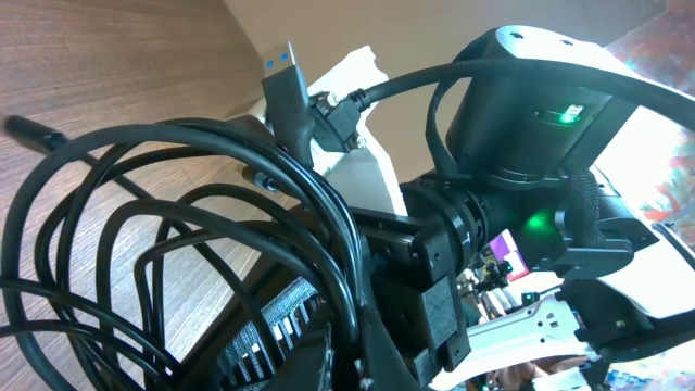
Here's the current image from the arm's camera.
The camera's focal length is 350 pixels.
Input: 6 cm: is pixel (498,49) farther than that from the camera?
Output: yes
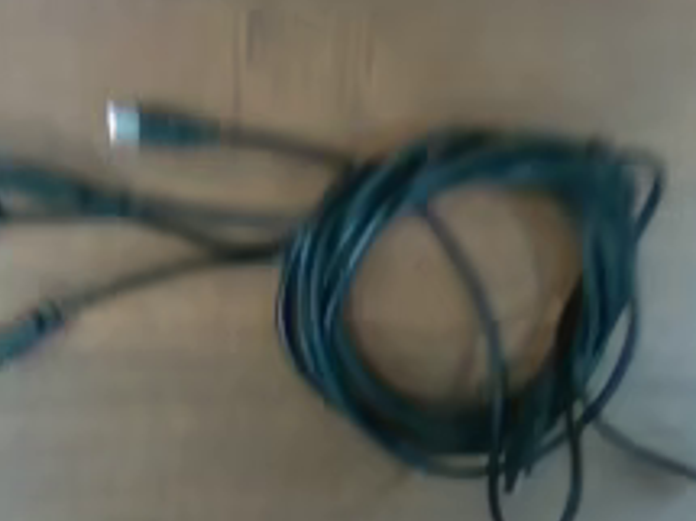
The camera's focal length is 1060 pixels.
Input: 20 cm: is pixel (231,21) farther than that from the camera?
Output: yes
